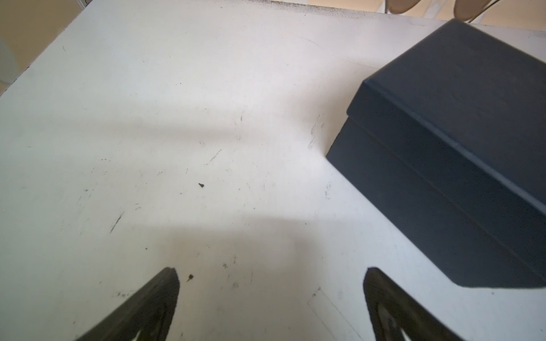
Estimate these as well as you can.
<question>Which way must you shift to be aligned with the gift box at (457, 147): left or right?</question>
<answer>Right.</answer>
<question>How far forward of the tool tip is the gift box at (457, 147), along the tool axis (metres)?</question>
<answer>0.024 m.</answer>
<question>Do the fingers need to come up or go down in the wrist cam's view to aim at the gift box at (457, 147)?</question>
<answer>Up.</answer>
